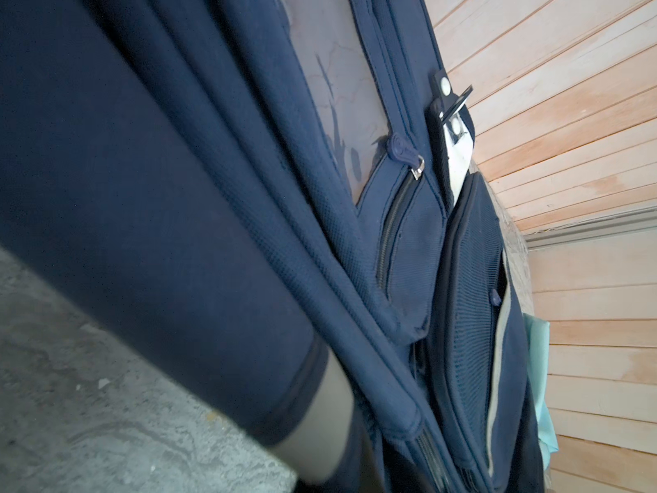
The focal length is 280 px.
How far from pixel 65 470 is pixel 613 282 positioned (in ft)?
3.023

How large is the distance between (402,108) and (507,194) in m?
0.600

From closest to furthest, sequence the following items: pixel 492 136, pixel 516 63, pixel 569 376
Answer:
pixel 516 63, pixel 492 136, pixel 569 376

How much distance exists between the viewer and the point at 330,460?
6.4 cm

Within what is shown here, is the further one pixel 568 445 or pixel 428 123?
pixel 568 445

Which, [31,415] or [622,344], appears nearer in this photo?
[31,415]

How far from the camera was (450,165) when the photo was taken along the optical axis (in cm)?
19.8

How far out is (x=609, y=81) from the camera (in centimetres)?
40.2

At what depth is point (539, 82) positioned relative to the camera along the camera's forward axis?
1.372 ft

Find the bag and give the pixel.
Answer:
(164, 214)

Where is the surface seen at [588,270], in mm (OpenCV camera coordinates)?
(643, 57, 656)

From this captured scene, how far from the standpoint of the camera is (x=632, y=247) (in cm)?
61.5

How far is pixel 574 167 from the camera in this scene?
540 millimetres

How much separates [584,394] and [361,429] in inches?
31.62

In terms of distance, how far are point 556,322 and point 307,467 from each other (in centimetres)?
84.4

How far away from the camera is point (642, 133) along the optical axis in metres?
0.459

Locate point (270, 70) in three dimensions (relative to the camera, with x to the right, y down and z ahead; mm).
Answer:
(-14, -41, 70)

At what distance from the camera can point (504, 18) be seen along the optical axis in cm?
35.8
